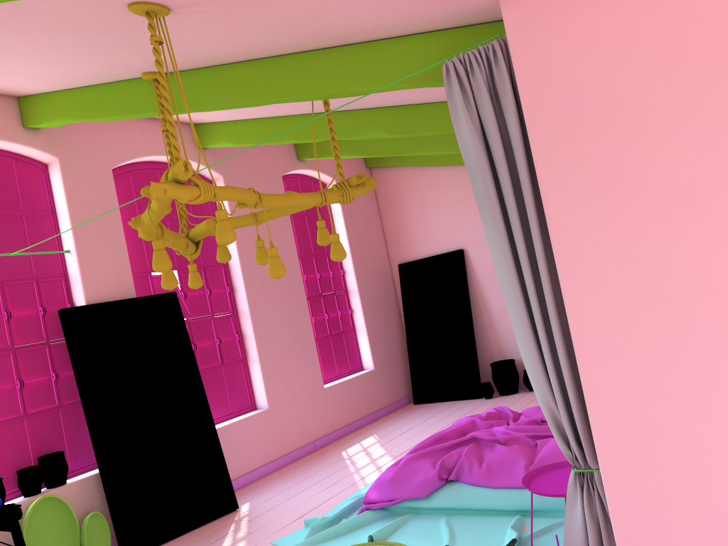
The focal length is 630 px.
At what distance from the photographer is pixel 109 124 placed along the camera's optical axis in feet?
20.9

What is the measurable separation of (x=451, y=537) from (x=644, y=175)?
2.86 meters

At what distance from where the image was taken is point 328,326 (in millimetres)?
8992

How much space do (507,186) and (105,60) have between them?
2.87 metres

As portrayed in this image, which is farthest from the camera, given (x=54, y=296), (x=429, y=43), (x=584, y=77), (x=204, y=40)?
(x=54, y=296)

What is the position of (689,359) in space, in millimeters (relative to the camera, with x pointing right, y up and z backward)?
(1295, -315, -2510)

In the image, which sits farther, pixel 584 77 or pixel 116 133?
pixel 116 133

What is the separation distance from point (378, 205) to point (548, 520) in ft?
22.1

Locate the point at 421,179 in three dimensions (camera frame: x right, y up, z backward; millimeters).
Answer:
(894, 1574, -9851)

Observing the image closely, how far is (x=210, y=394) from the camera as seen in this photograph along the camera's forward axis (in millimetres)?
7062

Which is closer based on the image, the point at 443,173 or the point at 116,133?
the point at 116,133

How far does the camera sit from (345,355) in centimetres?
921

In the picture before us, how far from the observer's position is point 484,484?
4.67 metres

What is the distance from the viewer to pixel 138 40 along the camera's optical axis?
3639 mm

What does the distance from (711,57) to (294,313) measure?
6.30 metres

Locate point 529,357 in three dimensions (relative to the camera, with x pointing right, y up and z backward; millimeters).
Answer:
(782, -367, -2982)

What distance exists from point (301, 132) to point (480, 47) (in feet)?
12.1

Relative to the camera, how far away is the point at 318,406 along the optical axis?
8.18 metres

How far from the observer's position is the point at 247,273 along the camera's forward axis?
7.58 m

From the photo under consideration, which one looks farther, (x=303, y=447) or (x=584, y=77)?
(x=303, y=447)

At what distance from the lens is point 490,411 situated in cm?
587

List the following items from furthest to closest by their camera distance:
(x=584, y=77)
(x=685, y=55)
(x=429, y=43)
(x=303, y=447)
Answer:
(x=303, y=447), (x=429, y=43), (x=584, y=77), (x=685, y=55)

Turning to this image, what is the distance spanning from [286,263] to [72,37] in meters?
4.78
